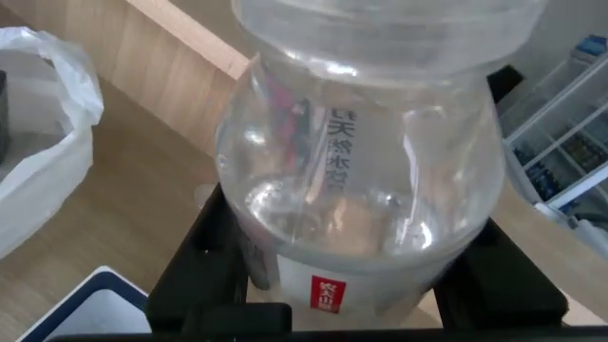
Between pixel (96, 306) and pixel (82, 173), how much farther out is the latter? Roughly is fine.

around 78 mm

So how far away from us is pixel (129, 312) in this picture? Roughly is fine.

around 270 mm

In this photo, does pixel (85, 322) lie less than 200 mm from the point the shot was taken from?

no

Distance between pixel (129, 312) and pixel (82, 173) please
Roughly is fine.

around 162 mm

